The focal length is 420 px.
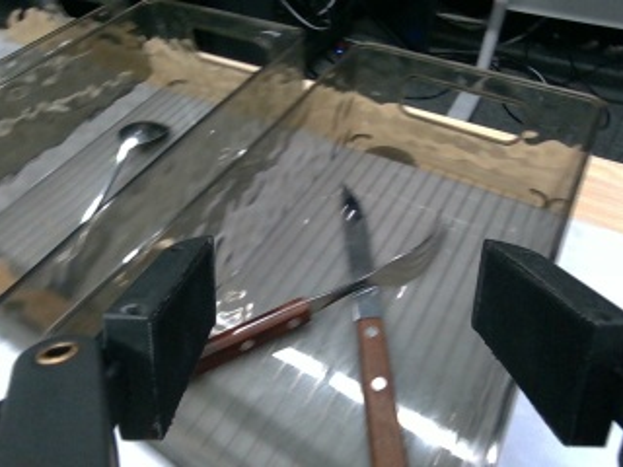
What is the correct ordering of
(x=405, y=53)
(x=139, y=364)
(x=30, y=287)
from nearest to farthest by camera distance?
(x=139, y=364) → (x=30, y=287) → (x=405, y=53)

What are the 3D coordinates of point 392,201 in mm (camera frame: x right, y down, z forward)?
(56, -22, 293)

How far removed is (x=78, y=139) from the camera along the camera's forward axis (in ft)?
1.129

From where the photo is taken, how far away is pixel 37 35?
1.472 feet

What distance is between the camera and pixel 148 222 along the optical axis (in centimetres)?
22.9

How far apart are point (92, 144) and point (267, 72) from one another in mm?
172

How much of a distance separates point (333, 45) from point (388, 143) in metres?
1.464

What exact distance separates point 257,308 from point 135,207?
8.8 centimetres

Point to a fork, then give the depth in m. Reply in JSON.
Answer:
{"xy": [398, 269], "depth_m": 0.257}

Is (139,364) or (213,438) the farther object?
(213,438)

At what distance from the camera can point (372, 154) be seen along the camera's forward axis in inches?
12.84

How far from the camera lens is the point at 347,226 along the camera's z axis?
28.2 cm

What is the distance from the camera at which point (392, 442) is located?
190 millimetres

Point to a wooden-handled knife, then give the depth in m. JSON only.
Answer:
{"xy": [372, 359], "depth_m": 0.213}

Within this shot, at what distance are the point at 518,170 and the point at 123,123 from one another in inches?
12.44

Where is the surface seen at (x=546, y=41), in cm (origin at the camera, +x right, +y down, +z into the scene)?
(89.6, -73.3, 162.2)

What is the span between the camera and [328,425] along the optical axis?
0.205m

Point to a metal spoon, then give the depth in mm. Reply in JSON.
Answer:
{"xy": [119, 156], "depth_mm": 332}

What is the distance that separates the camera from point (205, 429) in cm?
20.6

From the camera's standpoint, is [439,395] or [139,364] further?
[439,395]
